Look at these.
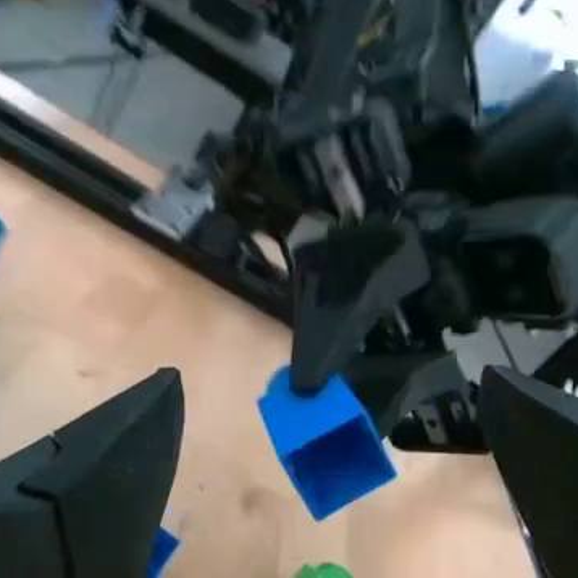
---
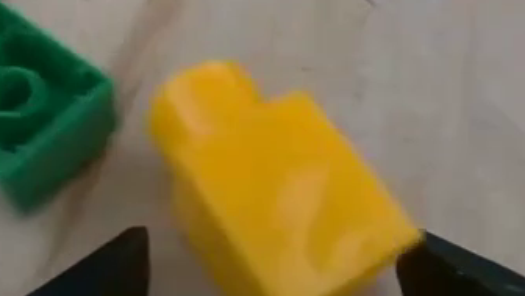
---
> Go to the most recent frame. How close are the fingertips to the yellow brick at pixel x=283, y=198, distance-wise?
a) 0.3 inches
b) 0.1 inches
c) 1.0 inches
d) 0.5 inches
c
